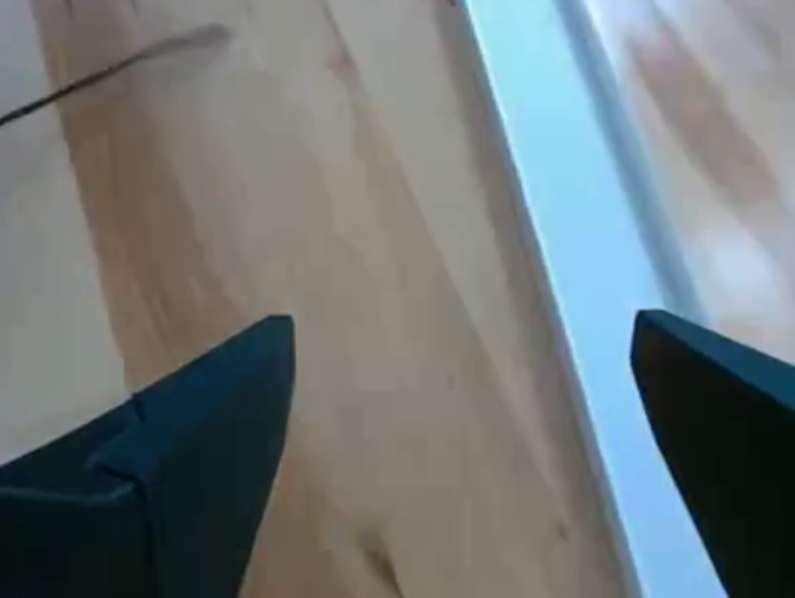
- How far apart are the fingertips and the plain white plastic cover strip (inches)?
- Approximately 4.7 in
